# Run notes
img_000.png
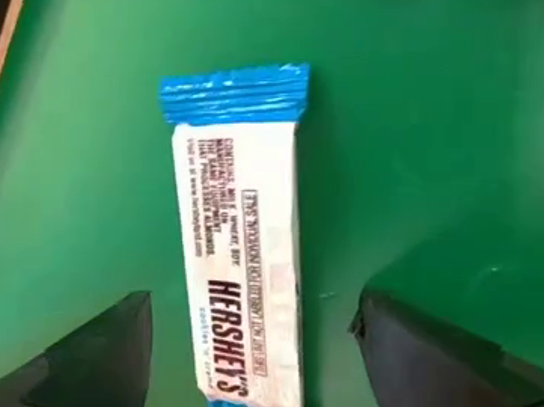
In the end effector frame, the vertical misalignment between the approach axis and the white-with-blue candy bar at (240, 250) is 1.3 cm up.
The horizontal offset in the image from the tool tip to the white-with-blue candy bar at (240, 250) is 0.6 cm to the left.
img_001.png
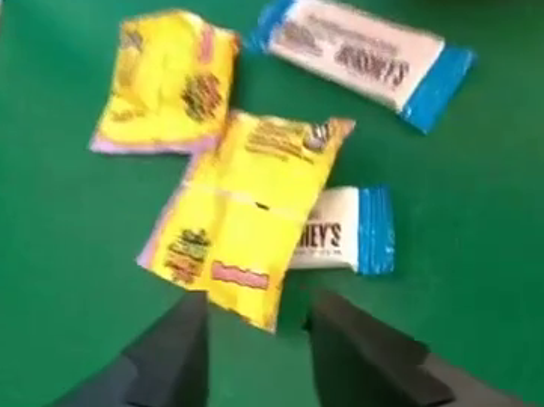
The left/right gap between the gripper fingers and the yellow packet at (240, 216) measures 0.2 cm to the left.
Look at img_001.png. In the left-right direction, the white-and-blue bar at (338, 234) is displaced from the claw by 3.3 cm to the right.
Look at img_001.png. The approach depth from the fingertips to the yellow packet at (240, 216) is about 8.4 cm.
